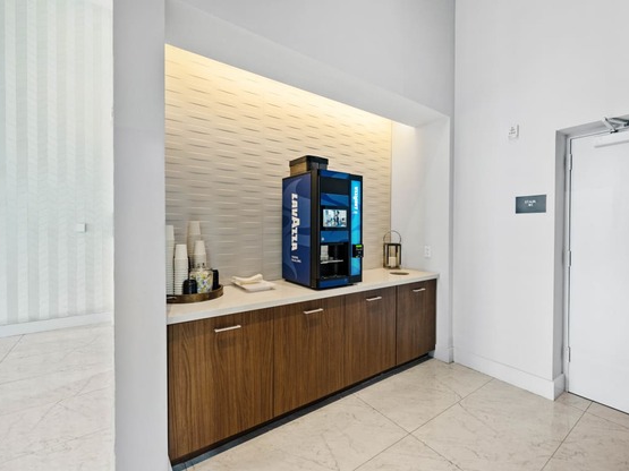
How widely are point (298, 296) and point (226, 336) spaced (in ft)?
1.79

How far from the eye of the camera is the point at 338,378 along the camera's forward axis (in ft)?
7.43

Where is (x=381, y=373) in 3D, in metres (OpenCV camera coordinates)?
(0.66, 1.34, 2.59)

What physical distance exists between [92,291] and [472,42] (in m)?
5.28

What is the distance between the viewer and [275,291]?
7.02 feet

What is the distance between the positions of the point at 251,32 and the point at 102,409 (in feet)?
9.53

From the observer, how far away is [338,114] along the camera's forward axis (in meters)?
3.06

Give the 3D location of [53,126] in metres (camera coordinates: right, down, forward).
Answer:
(-2.78, -1.18, 3.15)

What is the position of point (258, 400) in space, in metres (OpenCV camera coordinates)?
(-0.36, 1.12, 1.88)

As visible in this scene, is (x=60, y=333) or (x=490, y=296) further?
(x=60, y=333)

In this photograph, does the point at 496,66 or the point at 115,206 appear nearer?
the point at 115,206

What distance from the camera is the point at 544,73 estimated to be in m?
2.21

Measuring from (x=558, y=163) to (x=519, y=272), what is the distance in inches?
39.7

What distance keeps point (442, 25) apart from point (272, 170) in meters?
2.41

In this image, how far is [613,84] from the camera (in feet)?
6.04

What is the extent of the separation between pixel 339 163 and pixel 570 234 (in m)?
2.30

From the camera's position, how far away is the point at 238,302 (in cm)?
180

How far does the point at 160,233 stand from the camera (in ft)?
4.89

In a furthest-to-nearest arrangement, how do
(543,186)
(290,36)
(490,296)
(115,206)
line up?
1. (490,296)
2. (543,186)
3. (290,36)
4. (115,206)

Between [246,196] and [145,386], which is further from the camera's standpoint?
[246,196]

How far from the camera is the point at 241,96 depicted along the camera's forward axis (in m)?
2.46

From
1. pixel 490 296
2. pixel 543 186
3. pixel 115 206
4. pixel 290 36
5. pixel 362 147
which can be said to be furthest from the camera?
pixel 362 147

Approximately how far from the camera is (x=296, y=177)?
2.40 meters
